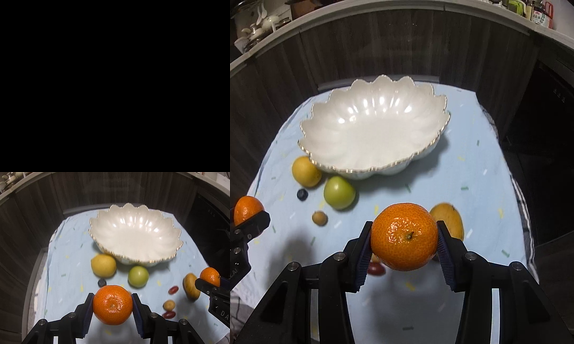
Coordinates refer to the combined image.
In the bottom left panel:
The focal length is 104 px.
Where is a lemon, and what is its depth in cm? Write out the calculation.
Location: (103, 265)
Edges: (91, 266), (116, 265)
Apparent span = sqrt((116 - 91)^2 + (266 - 265)^2) = 25 px
Physical span: about 5.7 cm
Distance from the camera = focal length * physical span / apparent span = 104 * 5.7 / 25 = 23.7 cm
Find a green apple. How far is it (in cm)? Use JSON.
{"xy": [138, 276], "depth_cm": 21.7}
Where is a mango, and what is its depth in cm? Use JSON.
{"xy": [191, 289], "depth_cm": 20.6}
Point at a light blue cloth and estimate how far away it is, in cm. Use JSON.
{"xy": [66, 259], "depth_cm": 28.8}
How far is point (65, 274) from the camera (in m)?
0.26
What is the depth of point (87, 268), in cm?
27.2
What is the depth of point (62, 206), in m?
0.56
